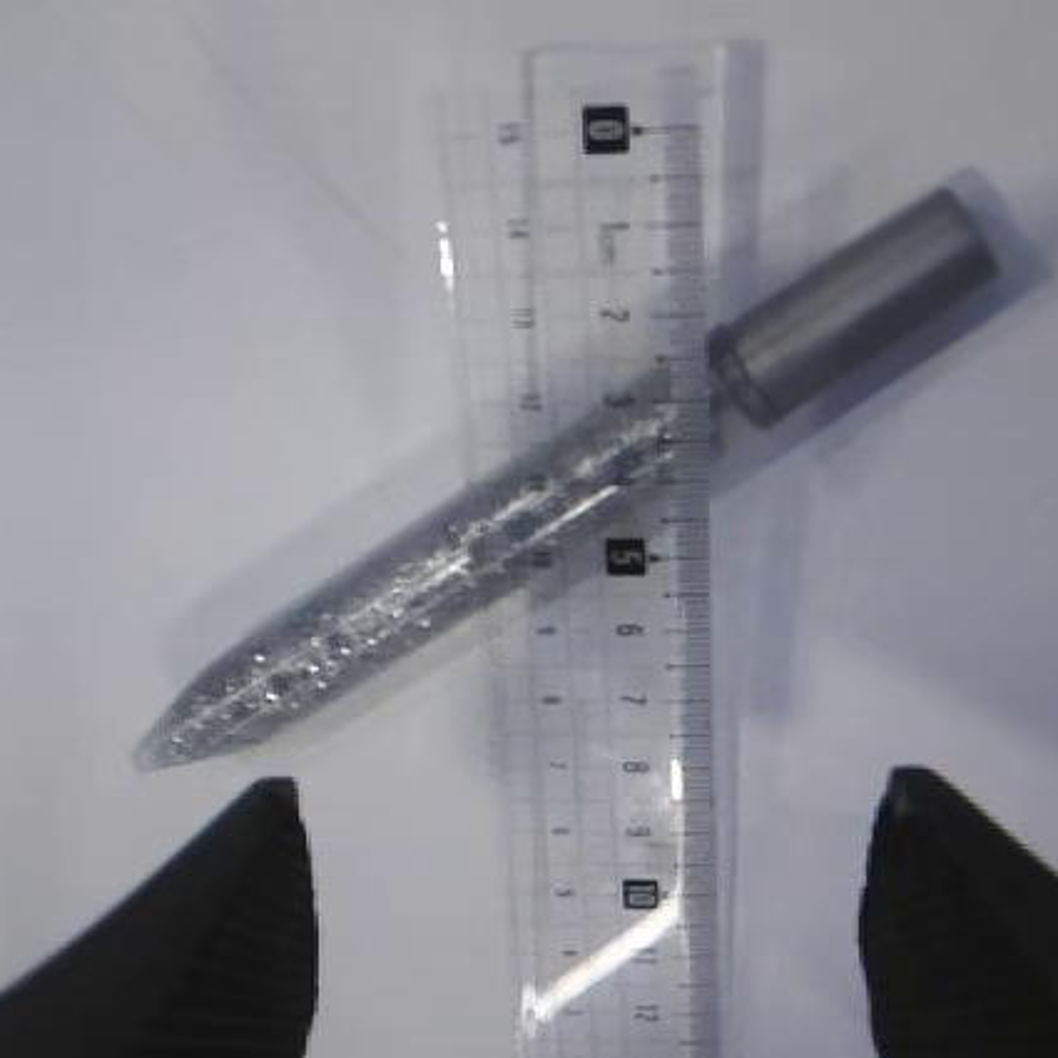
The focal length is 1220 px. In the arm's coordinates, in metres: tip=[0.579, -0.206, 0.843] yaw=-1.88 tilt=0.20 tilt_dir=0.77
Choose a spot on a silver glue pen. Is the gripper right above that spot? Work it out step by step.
Silver glue pen: at (919, 262)
Spot straight below the gripper: (632, 649)
Error right in the image ≈ 0.032 m
Error up in the image ≈ 0.049 m
Image right, in the arm's axes = (cos(yaw), sin(yaw)) = (cos(-1.88), sin(-1.88)) = (-0.304, -0.953)
Image up, in the arm's axes = (-sin(yaw), cos(yaw)) = (0.953, -0.304)
Move = error right · image right + error up · image up = 0.032 · (-0.304, -0.953) + 0.049 · (0.953, -0.304) = (0.037, -0.045) m
Target = tip + move = (0.579, -0.206) + (0.037, -0.045) = (0.616, -0.251) m
Length of the move = √(0.037² + (-0.045)²) = 0.058 m
Lined up (within 0.02 m)? 0.058 ≥ 0.02, so no
